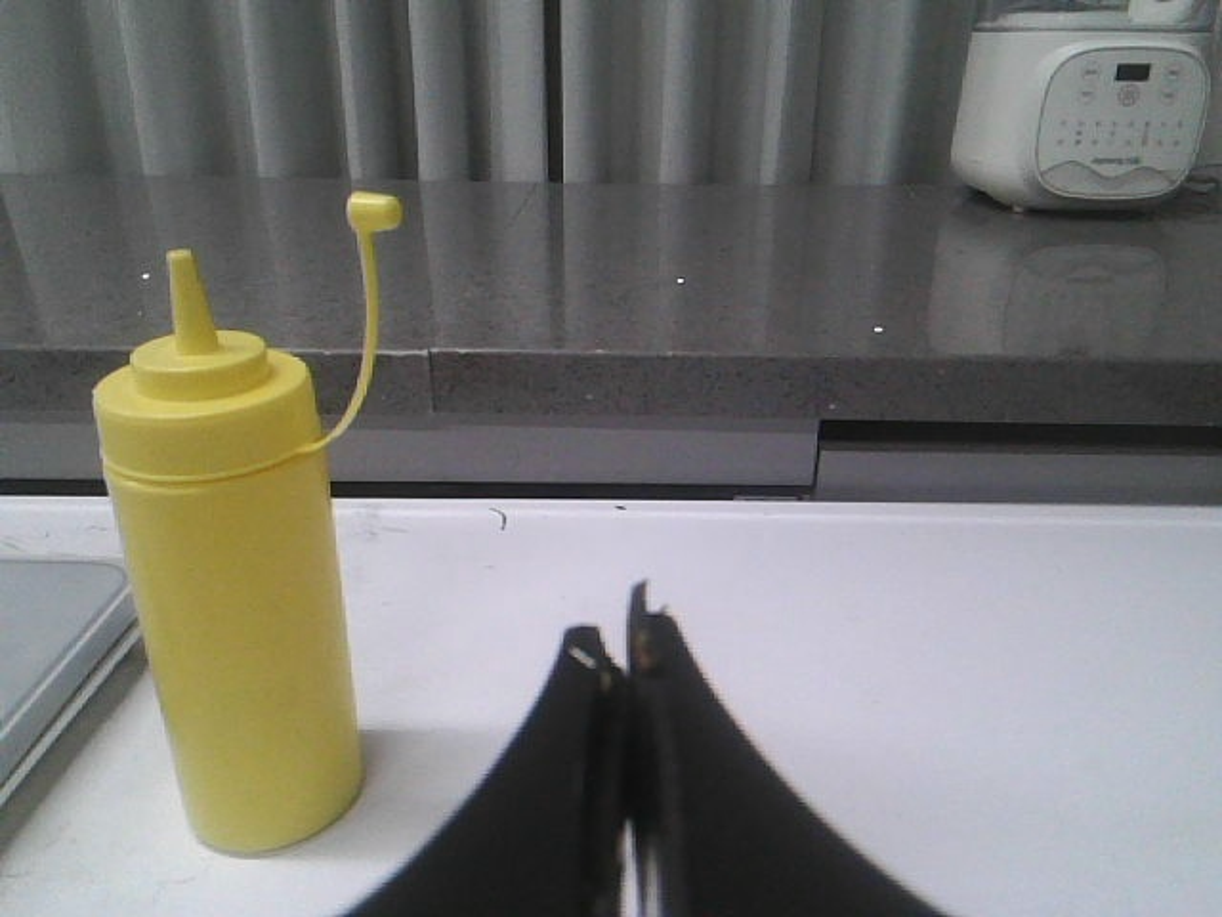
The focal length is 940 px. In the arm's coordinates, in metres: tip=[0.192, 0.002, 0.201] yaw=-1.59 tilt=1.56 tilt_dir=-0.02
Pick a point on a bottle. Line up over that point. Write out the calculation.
Bottle: pixel (231, 595)
Spot straight below the gripper: below the image
Error right in the image ≈ -0.119 m
Error up in the image ≈ 0.149 m
Image right, in the arm's axes = (cos(yaw), sin(yaw)) = (cos(-1.59), sin(-1.59)) = (-0.019, -1.000)
Image up, in the arm's axes = (-sin(yaw), cos(yaw)) = (1.000, -0.019)
Move = error right · image right + error up · image up = -0.119 · (-0.019, -1.000) + 0.149 · (1.000, -0.019) = (0.151, 0.116) m
Goal = tip + move = (0.192, 0.002) + (0.151, 0.116) = (0.343, 0.118) m
Distance to move = √(0.151² + 0.116²) = 0.190 m
Lined up before the move (within 0.02 m)? 0.190 ≥ 0.02, so no
